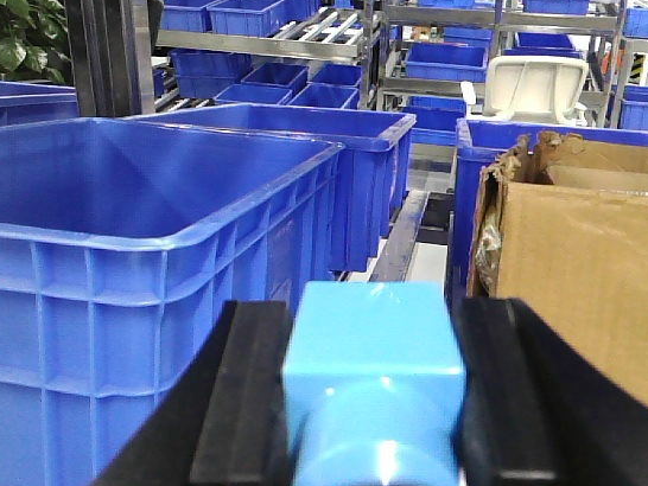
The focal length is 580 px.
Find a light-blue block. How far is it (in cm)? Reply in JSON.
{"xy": [374, 371], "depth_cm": 9.0}
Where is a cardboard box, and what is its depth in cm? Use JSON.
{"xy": [622, 241], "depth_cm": 33.9}
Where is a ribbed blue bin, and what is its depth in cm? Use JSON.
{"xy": [131, 225], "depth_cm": 69.5}
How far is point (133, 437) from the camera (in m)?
0.08
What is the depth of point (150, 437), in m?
0.07
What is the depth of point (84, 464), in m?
0.26
